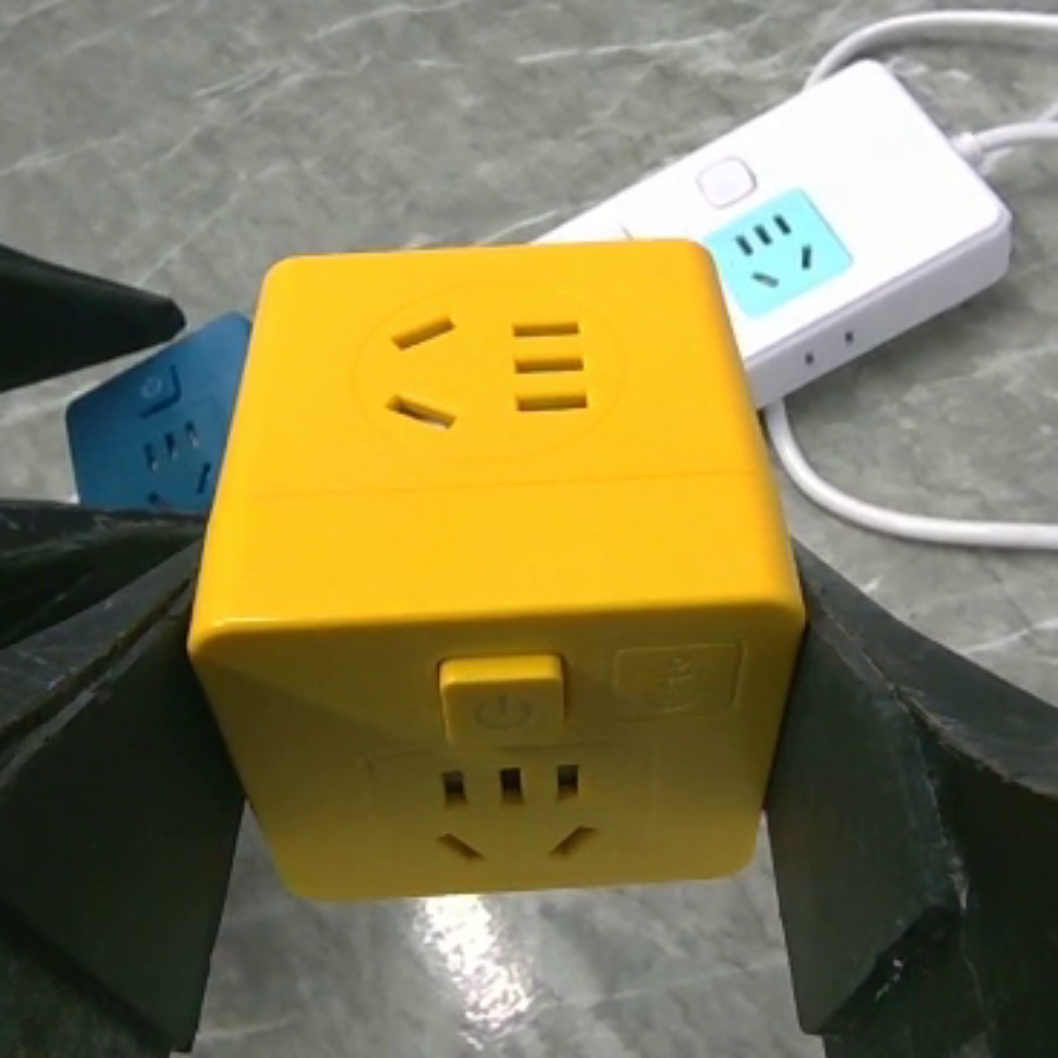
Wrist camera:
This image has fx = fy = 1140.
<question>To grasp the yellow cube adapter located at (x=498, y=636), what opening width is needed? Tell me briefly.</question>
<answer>Maybe 0.057 meters.</answer>
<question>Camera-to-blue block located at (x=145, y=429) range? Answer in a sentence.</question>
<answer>It's roughly 0.299 meters from the lens.</answer>
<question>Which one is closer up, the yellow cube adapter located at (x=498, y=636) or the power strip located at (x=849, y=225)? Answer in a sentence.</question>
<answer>The yellow cube adapter is nearer the lens.</answer>
